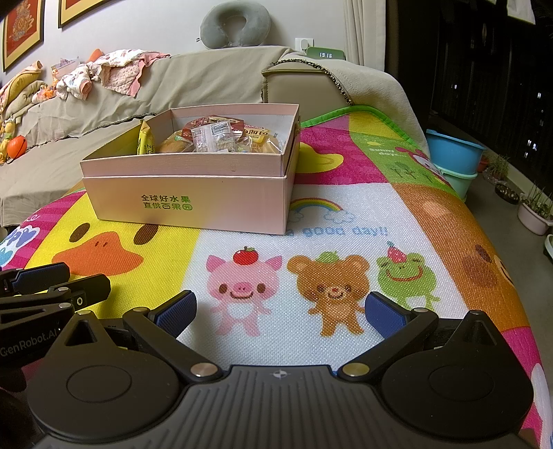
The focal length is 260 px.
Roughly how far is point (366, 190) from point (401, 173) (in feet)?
0.26

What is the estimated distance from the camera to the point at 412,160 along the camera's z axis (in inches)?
13.85

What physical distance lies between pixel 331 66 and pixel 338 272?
0.39 m

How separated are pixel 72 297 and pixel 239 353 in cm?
9.9

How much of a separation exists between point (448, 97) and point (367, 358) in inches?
134.11

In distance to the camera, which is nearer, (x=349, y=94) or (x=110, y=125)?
(x=349, y=94)

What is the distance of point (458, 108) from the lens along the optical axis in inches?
86.06

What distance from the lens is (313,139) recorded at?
1.321 ft

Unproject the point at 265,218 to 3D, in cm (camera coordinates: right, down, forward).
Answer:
(-1.3, -1.3, 20.4)

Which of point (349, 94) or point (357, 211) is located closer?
point (357, 211)

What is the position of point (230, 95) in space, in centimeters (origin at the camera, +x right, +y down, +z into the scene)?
(-21.5, -58.5, 95.3)

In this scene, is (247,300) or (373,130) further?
(373,130)

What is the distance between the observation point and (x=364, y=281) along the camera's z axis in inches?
6.82

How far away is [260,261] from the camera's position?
0.19m

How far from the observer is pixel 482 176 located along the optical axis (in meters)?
1.73

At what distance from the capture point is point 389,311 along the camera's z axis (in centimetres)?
10.4

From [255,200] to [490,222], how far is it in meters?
1.64

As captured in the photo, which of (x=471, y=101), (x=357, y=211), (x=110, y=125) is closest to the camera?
(x=357, y=211)

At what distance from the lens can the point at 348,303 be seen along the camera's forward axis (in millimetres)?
160

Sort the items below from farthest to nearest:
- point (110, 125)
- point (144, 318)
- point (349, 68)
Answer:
point (110, 125), point (349, 68), point (144, 318)

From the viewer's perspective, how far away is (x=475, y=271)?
171 mm

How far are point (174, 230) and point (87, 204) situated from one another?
0.15m

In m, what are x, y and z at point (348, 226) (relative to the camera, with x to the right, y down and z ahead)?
(0.058, -0.007, 0.221)
